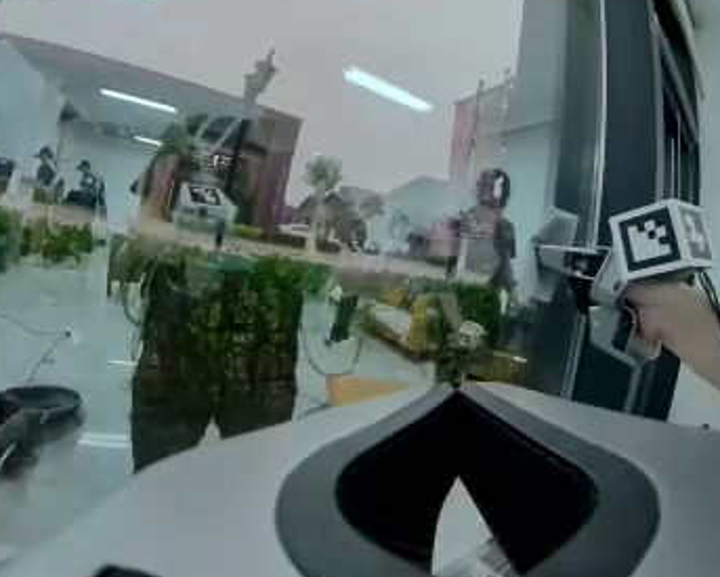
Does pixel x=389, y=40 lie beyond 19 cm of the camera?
yep
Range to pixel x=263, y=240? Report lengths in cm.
44.2 cm
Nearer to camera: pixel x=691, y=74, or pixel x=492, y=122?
pixel x=492, y=122
